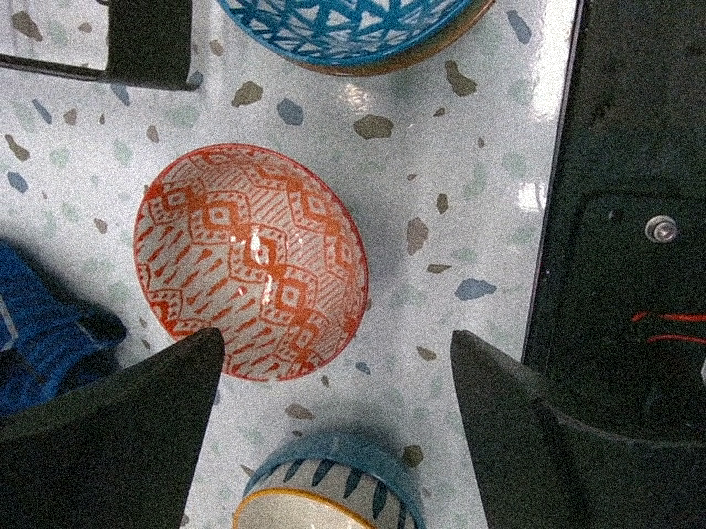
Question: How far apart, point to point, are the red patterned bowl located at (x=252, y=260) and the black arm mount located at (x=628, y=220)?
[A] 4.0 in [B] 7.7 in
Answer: [B]

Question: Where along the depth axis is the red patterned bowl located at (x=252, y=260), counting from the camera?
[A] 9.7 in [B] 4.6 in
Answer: [A]

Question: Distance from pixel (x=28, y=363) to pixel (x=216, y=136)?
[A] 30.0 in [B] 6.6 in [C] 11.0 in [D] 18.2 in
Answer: [B]

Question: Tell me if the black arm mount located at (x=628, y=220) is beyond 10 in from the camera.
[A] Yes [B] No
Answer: [B]

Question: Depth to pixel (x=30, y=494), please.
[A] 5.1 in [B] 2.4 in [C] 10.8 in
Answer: [B]

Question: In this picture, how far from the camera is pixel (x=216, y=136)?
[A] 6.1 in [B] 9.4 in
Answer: [B]

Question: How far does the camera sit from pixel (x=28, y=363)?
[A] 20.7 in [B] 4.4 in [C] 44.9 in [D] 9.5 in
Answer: [D]

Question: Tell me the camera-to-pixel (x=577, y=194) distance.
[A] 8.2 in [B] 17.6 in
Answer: [A]

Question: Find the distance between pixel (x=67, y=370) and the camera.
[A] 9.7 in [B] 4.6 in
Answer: [A]

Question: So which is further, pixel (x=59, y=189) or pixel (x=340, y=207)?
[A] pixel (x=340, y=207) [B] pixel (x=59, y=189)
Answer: [B]

